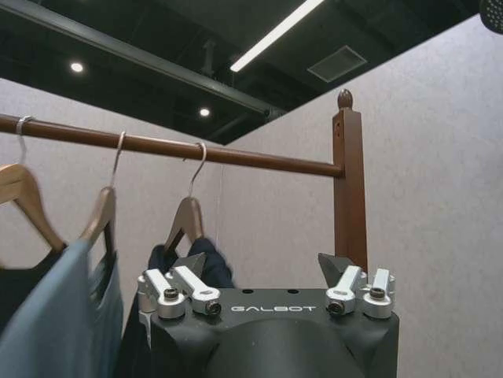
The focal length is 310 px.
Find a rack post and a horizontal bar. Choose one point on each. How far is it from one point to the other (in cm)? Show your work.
Rack post: at (350, 224), depth ~ 48.0 cm
Horizontal bar: at (39, 129), depth ~ 38.7 cm
Gap in the image plane ~ 44.3 cm
Depth gap = 48.0 - 38.7 = 9.3 cm
Straight-line distance = sqrt(gap in the image plane**2 + depth gap**2) = sqrt(44.3**2 + 9.3**2) = 45.3 cm
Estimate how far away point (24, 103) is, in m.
1.84
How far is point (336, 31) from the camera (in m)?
3.37
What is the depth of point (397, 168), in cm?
127.5
